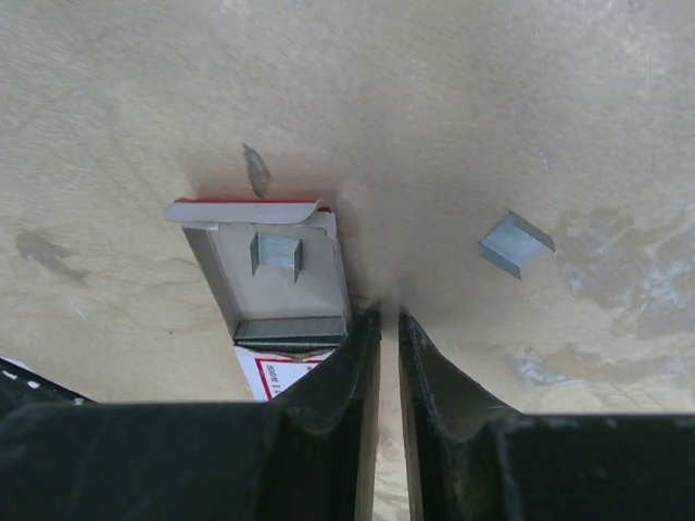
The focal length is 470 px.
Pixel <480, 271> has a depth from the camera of 5.2 in.
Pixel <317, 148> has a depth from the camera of 4.6 in.
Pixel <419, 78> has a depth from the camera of 4.0 in.
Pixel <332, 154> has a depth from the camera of 4.6 in.
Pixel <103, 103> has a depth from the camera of 4.6 in.
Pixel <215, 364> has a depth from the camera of 7.0 in.
